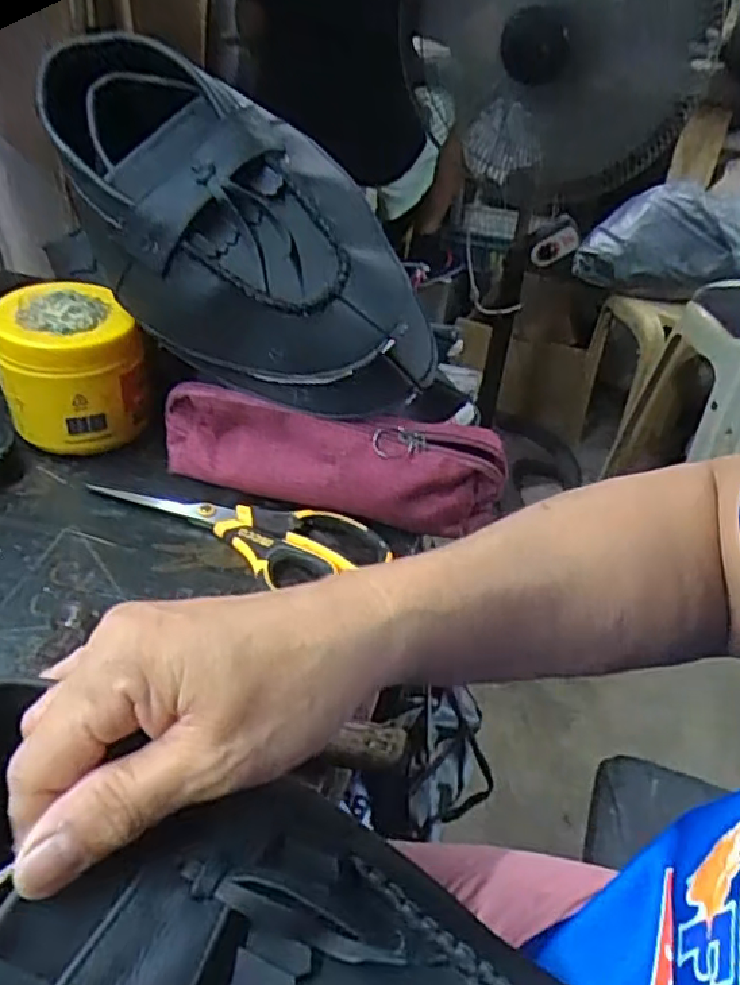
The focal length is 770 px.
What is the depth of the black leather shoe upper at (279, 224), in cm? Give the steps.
Opposite edges: (73, 39), (456, 419)
Physical span ≈ 35.5 cm
Apparent span = √((456 - 73)² + (419 - 39)²) = 540 px
Depth = focal length · physical span / apparent span = 770 · 35.5 / 540 = 50.6 cm
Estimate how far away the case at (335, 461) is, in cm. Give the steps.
Opposite edges: (166, 433), (504, 490)
Physical span ≈ 22.7 cm
Apparent span = √((504 - 166)² + (490 - 433)²) = 343 px
Depth = focal length · physical span / apparent span = 770 · 22.7 / 343 = 51.0 cm
